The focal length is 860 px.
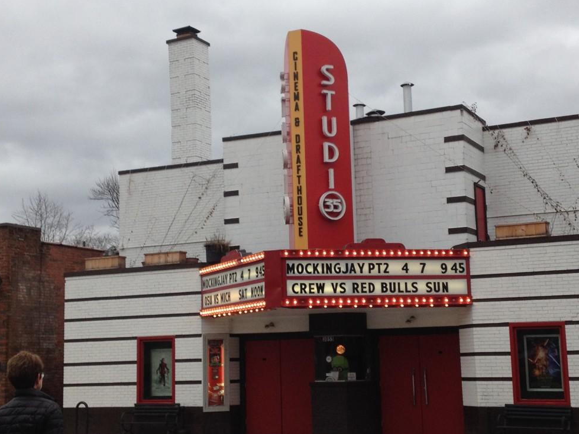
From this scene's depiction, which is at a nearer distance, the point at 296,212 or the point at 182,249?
the point at 296,212

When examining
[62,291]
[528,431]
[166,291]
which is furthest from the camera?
[62,291]

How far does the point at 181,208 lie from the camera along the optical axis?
24.1m

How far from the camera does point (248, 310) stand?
58.7ft

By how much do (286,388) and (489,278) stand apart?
5660mm

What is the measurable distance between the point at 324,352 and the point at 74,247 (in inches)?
463

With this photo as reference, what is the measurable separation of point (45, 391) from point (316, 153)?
12.0m

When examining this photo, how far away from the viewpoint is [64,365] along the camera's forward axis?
852 inches

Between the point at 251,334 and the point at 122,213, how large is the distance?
638 centimetres

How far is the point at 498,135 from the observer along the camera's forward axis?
69.2ft

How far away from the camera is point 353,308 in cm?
1856

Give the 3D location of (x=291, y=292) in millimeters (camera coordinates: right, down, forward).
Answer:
(35, 1473, 16877)

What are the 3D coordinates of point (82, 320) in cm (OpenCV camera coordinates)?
(-515, 257, 2151)

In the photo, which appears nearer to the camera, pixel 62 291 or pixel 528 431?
pixel 528 431

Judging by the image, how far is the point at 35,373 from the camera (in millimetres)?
6465

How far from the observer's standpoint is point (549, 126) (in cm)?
2076

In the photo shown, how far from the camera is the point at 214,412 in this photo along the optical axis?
19961 millimetres

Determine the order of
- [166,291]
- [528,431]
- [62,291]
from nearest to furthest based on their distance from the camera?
[528,431] → [166,291] → [62,291]

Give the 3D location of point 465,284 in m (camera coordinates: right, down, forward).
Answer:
(3.61, 1.37, 17.67)

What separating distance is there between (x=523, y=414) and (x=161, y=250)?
11.3 meters

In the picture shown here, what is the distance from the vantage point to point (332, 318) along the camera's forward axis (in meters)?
18.9

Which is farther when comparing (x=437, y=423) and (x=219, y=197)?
(x=219, y=197)

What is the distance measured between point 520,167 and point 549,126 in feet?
3.84
